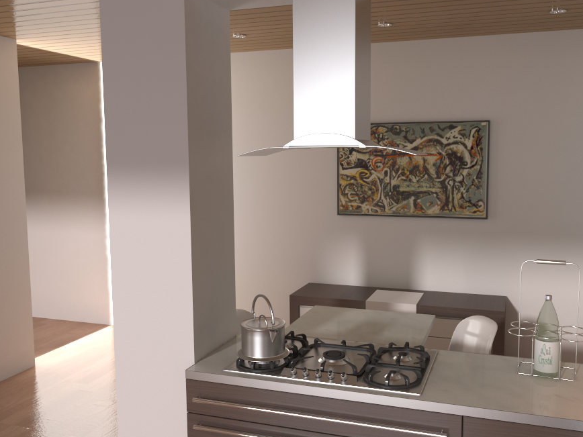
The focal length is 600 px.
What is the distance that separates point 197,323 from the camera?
99.6 inches

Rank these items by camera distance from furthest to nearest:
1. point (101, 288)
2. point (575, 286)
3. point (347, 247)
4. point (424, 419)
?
point (101, 288) → point (347, 247) → point (575, 286) → point (424, 419)

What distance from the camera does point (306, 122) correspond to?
2.31m

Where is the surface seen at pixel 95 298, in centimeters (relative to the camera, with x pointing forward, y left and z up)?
(633, 206, -84)

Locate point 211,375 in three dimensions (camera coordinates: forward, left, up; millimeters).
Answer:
(2398, 318, -630)

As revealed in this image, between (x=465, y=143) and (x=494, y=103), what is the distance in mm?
390

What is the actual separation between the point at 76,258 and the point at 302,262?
2.54m

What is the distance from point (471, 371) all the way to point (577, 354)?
2.85 meters

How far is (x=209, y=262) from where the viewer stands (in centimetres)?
261

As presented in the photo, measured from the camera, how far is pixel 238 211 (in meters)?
5.63

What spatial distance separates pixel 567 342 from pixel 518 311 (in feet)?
1.46

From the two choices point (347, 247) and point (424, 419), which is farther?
point (347, 247)

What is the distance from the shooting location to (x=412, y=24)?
4286mm

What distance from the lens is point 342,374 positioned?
2.26 meters

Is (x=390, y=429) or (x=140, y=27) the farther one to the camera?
(x=140, y=27)

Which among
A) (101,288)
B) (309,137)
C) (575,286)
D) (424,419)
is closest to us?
(424,419)

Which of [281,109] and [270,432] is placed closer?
[270,432]

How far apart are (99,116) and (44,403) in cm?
294

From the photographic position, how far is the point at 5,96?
4735 mm

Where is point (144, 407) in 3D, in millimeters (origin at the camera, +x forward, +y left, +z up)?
(2630, 645, -829)

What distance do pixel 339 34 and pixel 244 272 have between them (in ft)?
12.2

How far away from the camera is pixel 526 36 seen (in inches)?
181

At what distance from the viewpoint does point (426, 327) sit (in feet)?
11.4
